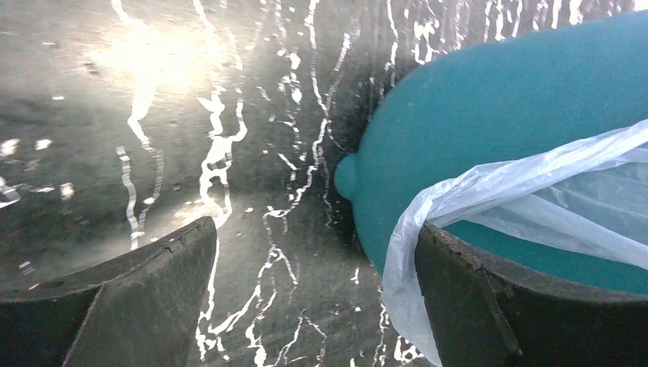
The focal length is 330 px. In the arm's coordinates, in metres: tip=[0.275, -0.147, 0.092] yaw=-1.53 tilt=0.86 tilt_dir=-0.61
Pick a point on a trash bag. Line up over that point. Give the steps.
Trash bag: at (561, 198)
Spot straight below the gripper: (242, 190)
Offset right in the image: about 0.068 m
Offset up in the image: about 0.018 m (as if seen from straight overhead; perspective puts the point's pixel below the landing spot)
Image right, in the arm's axes = (cos(yaw), sin(yaw)) = (cos(-1.53), sin(-1.53)) = (0.041, -0.999)
Image up, in the arm's axes = (-sin(yaw), cos(yaw)) = (0.999, 0.041)
Move = offset right * image right + offset up * image up = 0.068 * (0.041, -0.999) + 0.018 * (0.999, 0.041) = (0.021, -0.067) m
Goal = tip + move = (0.275, -0.147) + (0.021, -0.067) = (0.296, -0.214) m
Length of the move = sqrt(0.021^2 + (-0.067)^2) = 0.070 m
Already lined up (within 0.02 m)? 0.070 >= 0.02, so no
